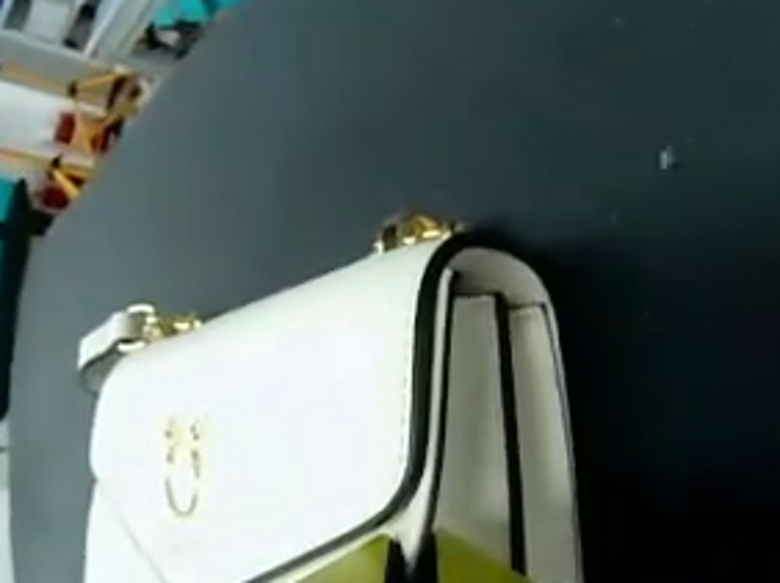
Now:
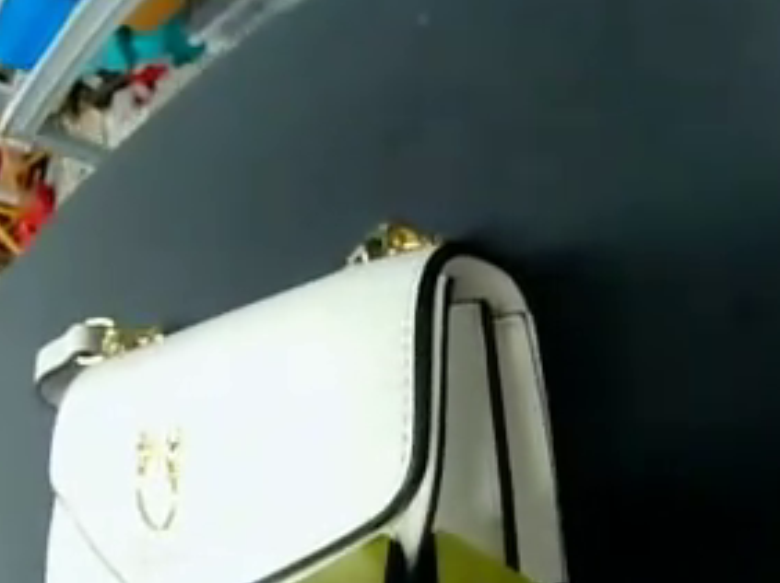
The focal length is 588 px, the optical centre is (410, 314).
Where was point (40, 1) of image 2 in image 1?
out of view
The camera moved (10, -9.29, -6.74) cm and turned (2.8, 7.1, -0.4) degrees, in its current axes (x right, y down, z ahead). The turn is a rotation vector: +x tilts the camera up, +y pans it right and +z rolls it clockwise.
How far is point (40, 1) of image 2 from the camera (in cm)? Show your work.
Match in image 1: out of view, so can't triangulate
Depth by eye ≈ 68.3 cm
